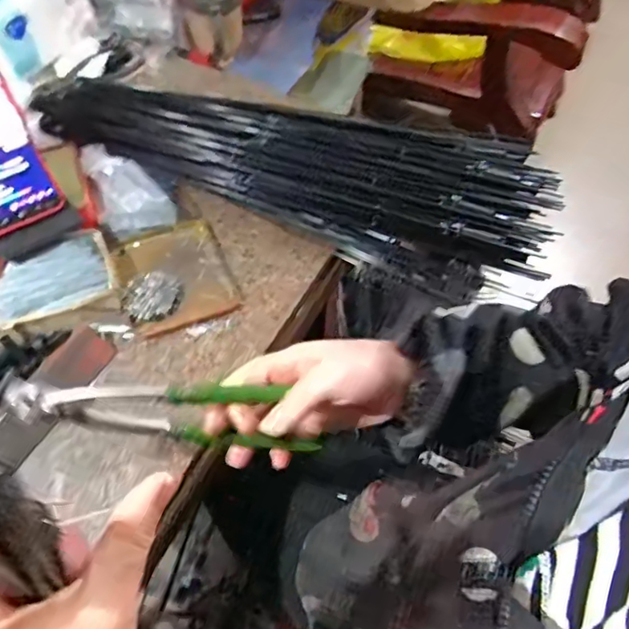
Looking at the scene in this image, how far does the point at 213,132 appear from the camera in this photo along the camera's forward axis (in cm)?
62.1

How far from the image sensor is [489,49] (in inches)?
53.12

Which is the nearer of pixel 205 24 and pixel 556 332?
pixel 556 332

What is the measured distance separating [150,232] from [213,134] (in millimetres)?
130

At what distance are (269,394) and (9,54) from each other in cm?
55.9

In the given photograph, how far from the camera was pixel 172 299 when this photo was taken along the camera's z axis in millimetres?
543

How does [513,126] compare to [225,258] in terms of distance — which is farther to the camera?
[513,126]

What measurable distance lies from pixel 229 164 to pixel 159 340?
0.662 feet

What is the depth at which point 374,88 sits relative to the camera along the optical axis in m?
1.551

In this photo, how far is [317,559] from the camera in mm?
497

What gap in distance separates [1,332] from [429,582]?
0.389 meters

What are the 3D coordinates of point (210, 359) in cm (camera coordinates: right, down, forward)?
(-9.2, 4.0, 51.1)

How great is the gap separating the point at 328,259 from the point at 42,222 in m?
0.271

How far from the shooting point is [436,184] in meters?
0.591

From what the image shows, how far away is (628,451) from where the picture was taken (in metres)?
0.253

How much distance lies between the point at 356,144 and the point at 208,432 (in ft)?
1.264

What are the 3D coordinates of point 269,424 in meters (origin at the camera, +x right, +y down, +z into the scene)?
(-0.028, 0.068, 0.354)

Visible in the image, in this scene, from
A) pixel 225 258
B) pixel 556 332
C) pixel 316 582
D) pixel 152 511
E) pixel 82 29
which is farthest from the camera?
pixel 82 29

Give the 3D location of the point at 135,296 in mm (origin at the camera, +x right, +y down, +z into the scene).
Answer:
(-168, -17, 538)

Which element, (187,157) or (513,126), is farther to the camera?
(513,126)

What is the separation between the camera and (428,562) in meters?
0.332

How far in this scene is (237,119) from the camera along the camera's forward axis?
631mm

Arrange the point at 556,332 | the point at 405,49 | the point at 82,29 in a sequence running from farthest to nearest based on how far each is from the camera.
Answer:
the point at 405,49
the point at 82,29
the point at 556,332
